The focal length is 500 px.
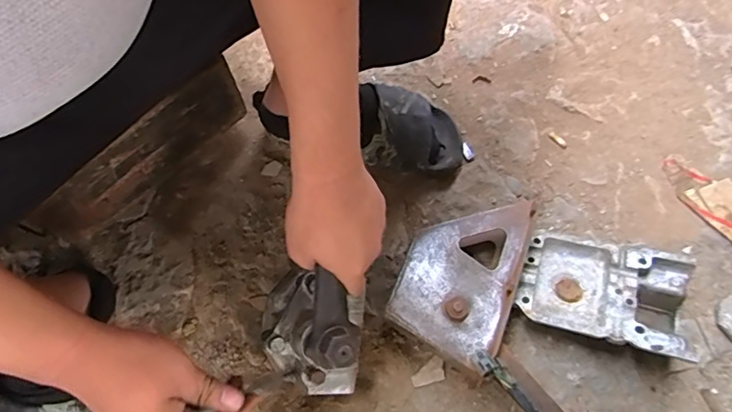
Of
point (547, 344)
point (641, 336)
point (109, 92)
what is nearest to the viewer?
point (109, 92)

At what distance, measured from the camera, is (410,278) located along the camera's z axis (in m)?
0.606

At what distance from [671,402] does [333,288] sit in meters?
0.466

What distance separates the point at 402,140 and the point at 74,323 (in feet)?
1.466

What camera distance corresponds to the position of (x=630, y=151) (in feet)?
2.474

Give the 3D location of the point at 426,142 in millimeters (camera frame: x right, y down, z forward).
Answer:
(85, -88, 695)

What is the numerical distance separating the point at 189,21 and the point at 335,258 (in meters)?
0.236

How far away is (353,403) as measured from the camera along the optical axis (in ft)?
2.021

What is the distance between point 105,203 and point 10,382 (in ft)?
0.708

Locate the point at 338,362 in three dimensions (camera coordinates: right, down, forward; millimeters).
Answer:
(-25, 141, 447)

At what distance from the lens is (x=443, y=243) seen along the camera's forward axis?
618mm

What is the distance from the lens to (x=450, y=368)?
0.627 meters

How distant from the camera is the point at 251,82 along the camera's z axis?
0.759 m

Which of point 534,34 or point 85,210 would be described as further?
point 534,34

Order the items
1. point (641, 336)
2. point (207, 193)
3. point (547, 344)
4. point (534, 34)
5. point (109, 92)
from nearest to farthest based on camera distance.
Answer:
1. point (109, 92)
2. point (641, 336)
3. point (547, 344)
4. point (207, 193)
5. point (534, 34)

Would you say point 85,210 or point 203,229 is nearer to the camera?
point 85,210

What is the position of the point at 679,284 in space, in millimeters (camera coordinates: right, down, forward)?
(386, 96, 613)

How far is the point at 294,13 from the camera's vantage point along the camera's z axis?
350mm

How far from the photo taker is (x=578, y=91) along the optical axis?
78.4 cm

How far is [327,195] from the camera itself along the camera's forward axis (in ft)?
1.331

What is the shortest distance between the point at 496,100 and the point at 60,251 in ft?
2.152

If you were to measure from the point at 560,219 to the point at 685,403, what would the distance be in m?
0.270

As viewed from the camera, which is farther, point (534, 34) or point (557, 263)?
point (534, 34)
